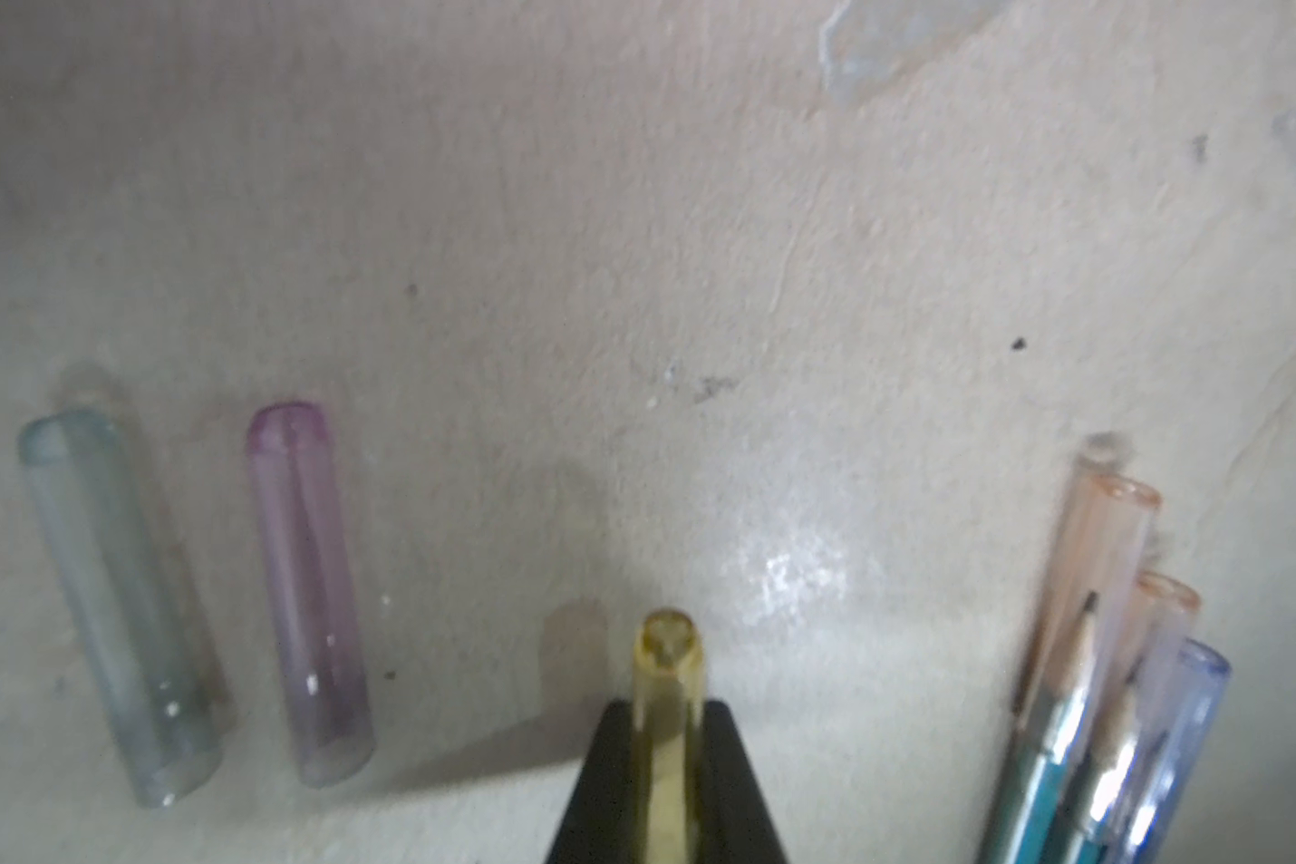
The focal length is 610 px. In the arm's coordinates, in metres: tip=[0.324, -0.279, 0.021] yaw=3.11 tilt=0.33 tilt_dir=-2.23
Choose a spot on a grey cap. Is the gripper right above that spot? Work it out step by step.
Grey cap: at (117, 606)
Where the gripper would land: (673, 720)
Error right in the image ~ -0.074 m
Error up in the image ~ 0.028 m
Image right, in the arm's axes = (cos(yaw), sin(yaw)) = (cos(3.11), sin(3.11)) = (-1.000, 0.032)
Image up, in the arm's axes = (-sin(yaw), cos(yaw)) = (-0.032, -1.000)
Move = error right * image right + error up * image up = -0.074 * (-1.000, 0.032) + 0.028 * (-0.032, -1.000) = (0.073, -0.030) m
Goal = tip + move = (0.324, -0.279) + (0.073, -0.030) = (0.397, -0.309) m
Length of the move = sqrt(0.073**2 + (-0.030)**2) = 0.079 m
Lined up (within 0.02 m)? 0.079 >= 0.02, so no
